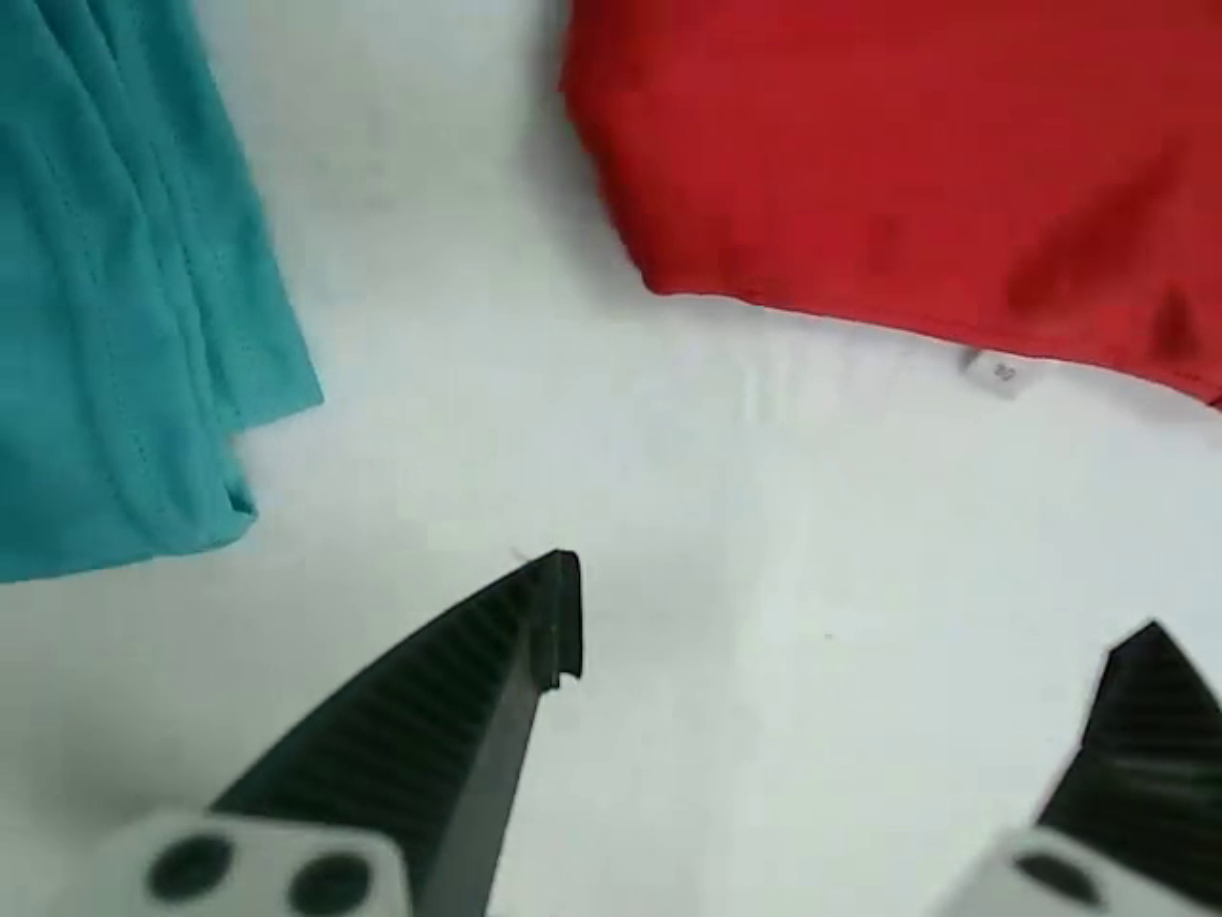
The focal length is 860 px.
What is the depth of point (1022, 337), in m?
0.167
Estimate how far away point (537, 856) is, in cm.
23.9
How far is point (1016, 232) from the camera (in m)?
0.156
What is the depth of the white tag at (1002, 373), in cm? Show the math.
True span ≈ 1.4 cm
Endpoints: (967, 367), (1033, 380)
Span in pixels = √((1033 - 967)² + (380 - 367)²) = 67 px
Distance = focal length × true span / span in pixels = 860 × 1.4 / 67 = 18.0 cm
